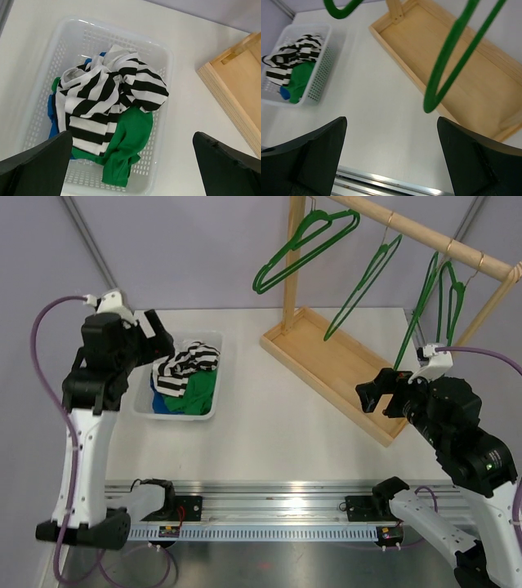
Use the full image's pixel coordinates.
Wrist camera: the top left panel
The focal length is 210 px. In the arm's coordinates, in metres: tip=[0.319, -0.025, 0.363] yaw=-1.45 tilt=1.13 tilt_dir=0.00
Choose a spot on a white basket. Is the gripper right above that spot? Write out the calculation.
White basket: pixel (36, 104)
Going straight down, the gripper lands at: (101, 150)
Error right in the image ≈ -0.125 m
Error up in the image ≈ 0.083 m
Image right, in the arm's axes = (cos(yaw), sin(yaw)) = (cos(-1.45), sin(-1.45)) = (0.121, -0.993)
Image up, in the arm's axes = (-sin(yaw), cos(yaw)) = (0.993, 0.121)
Move = error right * image right + error up * image up = -0.125 * (0.121, -0.993) + 0.083 * (0.993, 0.121) = (0.067, 0.134) m
Target = tip + move = (0.319, -0.025) + (0.067, 0.134) = (0.386, 0.109) m
Length of the move = sqrt(0.067^2 + 0.134^2) = 0.150 m
Lined up (within 0.02 m)? 0.150 >= 0.02, so no
